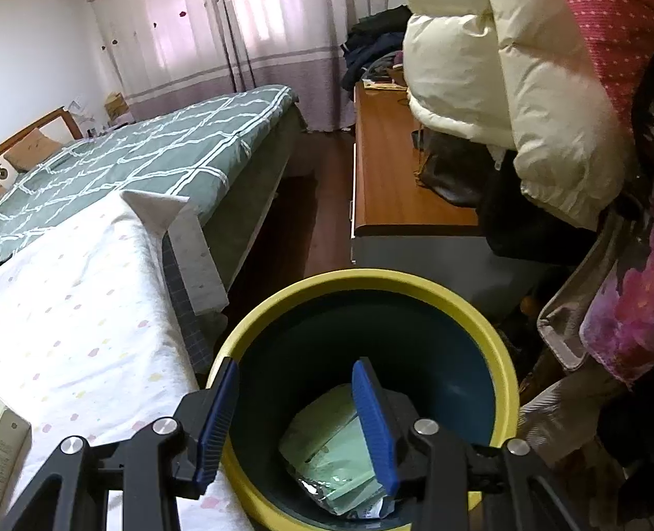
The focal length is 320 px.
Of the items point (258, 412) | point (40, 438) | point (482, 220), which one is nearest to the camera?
point (40, 438)

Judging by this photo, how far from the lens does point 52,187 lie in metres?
1.311

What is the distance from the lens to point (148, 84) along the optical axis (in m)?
2.474

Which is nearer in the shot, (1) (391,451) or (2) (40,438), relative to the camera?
(1) (391,451)

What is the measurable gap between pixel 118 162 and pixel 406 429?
65.88 inches

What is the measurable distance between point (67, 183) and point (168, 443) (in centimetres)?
189.6

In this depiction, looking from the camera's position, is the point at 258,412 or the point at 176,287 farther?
the point at 176,287

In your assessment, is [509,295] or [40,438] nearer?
[40,438]

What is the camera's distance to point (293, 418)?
34.0 centimetres

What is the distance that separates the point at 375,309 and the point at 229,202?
851 millimetres

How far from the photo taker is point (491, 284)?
62.5 cm

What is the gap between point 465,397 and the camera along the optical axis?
25.1 cm

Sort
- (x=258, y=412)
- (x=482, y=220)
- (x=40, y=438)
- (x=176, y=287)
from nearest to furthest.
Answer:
(x=40, y=438) < (x=258, y=412) < (x=482, y=220) < (x=176, y=287)

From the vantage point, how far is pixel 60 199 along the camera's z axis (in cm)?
110.2

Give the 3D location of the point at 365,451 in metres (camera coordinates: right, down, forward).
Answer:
(0.043, 0.186, 0.282)

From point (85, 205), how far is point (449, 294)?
1211mm

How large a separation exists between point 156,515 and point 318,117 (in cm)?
291.5

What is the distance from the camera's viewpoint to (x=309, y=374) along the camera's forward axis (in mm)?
340

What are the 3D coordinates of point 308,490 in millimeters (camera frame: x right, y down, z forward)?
(-13, 221, 257)

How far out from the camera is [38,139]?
1652mm

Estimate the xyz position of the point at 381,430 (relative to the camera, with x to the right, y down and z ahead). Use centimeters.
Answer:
(1.6, 4.4, 7.7)

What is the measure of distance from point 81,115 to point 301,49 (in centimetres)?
224.5

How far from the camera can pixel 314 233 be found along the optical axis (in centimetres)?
166.3
